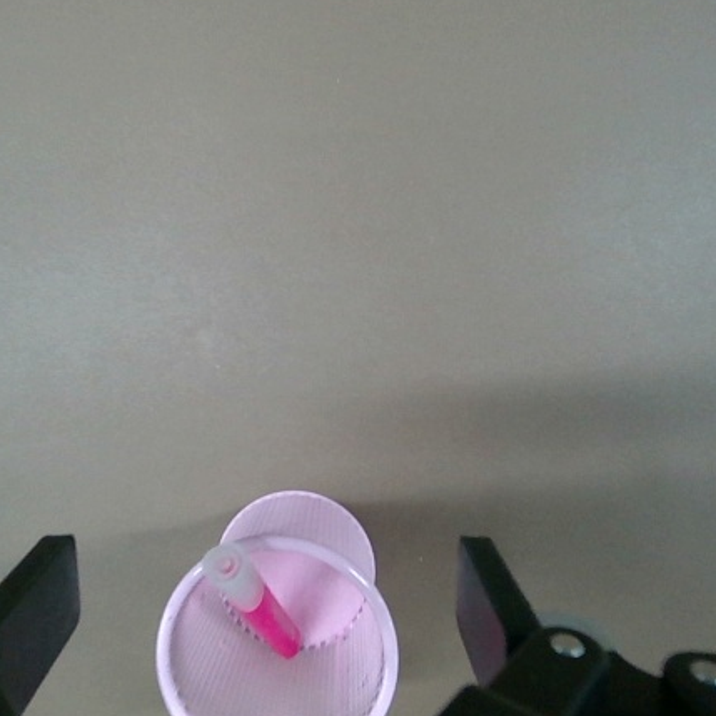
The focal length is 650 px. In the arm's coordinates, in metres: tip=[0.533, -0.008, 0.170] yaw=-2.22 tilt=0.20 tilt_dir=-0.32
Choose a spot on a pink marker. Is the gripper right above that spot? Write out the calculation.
Pink marker: pixel (231, 571)
Going straight down, the gripper lands at: (312, 486)
Error right in the picture: about -0.021 m
Error up in the picture: about -0.015 m
Picture right, in the arm's axes = (cos(yaw), sin(yaw)) = (cos(-2.22), sin(-2.22)) = (-0.605, -0.797)
Picture up, in the arm's axes = (-sin(yaw), cos(yaw)) = (0.797, -0.605)
Move = error right * picture right + error up * picture up = -0.021 * (-0.605, -0.797) + (-0.015) * (0.797, -0.605) = (0.001, 0.026) m
Goal = tip + move = (0.533, -0.008) + (0.001, 0.026) = (0.534, 0.018) m
Length of the move = sqrt(0.001^2 + 0.026^2) = 0.026 m
Lined up (within 0.02 m)? 0.026 >= 0.02, so no
